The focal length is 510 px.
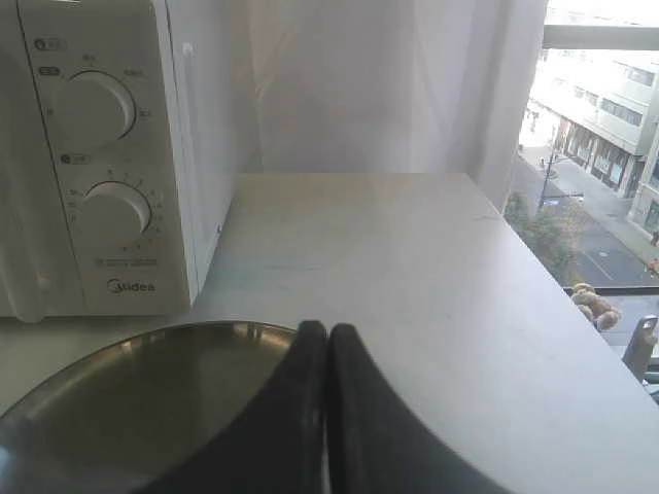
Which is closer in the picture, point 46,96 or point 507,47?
point 46,96

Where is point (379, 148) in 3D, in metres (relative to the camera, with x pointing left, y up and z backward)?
(-0.083, 0.126, -0.821)

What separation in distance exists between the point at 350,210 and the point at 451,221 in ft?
0.423

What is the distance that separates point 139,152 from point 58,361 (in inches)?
6.62

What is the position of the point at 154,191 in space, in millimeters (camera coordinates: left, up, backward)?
(126, 25, -370)

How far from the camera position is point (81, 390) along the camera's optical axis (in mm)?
346

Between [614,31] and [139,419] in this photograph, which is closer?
[139,419]

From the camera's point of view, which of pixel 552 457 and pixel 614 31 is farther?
pixel 614 31

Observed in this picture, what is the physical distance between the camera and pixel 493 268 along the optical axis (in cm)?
52.8

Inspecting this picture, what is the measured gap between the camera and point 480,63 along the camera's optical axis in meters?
0.771

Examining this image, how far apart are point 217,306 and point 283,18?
1.530 feet

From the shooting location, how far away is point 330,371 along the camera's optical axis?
9.5 centimetres

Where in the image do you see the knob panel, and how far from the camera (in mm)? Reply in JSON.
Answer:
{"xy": [103, 154], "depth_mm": 350}

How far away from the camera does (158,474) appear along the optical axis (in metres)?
0.291

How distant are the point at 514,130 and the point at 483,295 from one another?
40.3 centimetres

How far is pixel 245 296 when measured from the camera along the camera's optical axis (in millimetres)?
468

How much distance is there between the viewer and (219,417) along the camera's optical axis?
33.2cm

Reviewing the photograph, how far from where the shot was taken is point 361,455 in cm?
6.8
